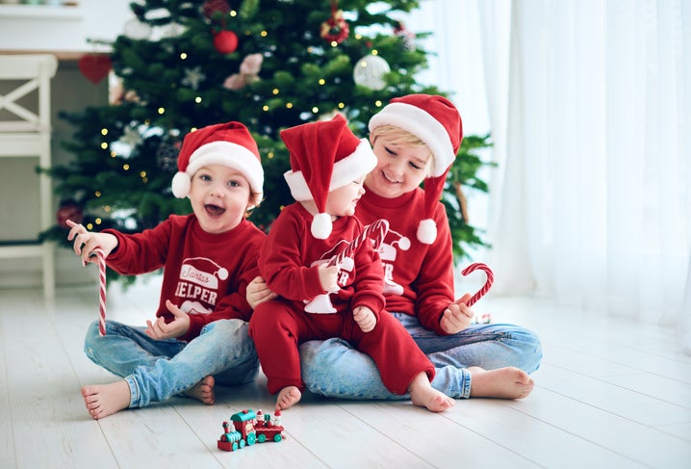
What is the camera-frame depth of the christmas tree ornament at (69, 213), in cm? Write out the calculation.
Edge pixels: (66, 199), (66, 226)
Real size parallel to the image plane ≈ 11.3 cm
Size in the image = 226 - 199 = 27 px
Focal length ≈ 810 px
Distance = focal length × real size / size in the image = 810 × 11.3 / 27 = 339.0 cm
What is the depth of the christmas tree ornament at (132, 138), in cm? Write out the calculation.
Edge pixels: (123, 133), (142, 141)
Real size parallel to the image plane ≈ 8.4 cm
Size in the image = √((142 - 123)² + (141 - 133)²) = 21 px
Distance = focal length × real size / size in the image = 810 × 8.4 / 21 = 324.0 cm
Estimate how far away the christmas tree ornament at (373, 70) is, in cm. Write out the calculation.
Edge pixels: (353, 72), (390, 72)
Real size parallel to the image plane ≈ 13.2 cm
Size in the image = 390 - 353 = 37 px
Distance = focal length × real size / size in the image = 810 × 13.2 / 37 = 289.0 cm
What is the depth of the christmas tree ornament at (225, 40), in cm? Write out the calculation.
Edge pixels: (213, 42), (238, 42)
Real size parallel to the image plane ≈ 9.5 cm
Size in the image = 238 - 213 = 25 px
Distance = focal length × real size / size in the image = 810 × 9.5 / 25 = 307.8 cm
